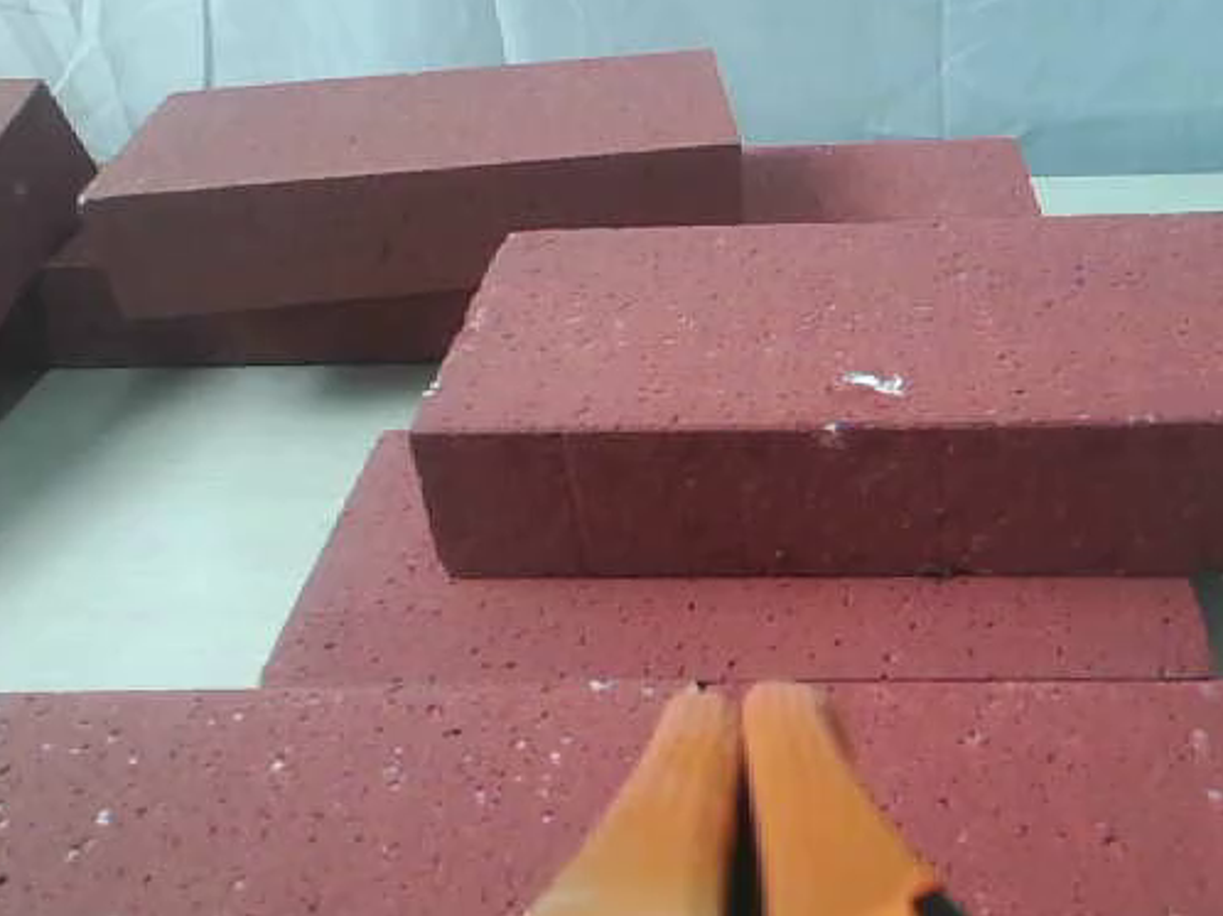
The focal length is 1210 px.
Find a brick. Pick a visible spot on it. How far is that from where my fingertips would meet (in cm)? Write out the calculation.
Where the fingertips would meet: at (747, 777), depth ≈ 12.0 cm
Brick: at (278, 195), depth ≈ 43.6 cm
Ahead = object depth - fingertip depth = 43.6 - 12.0 = 31.6 cm
Right of the fingertips ≈ -16.9 cm
Down from the fingertips ≈ -12.5 cm
Straight-line distance = √(ahead² + right² + down²) = √(31.6² + (-16.9)² + (-12.5)²) = 38.0 cm
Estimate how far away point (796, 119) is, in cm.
70.6
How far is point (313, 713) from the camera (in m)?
0.288
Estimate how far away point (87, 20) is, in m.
0.711
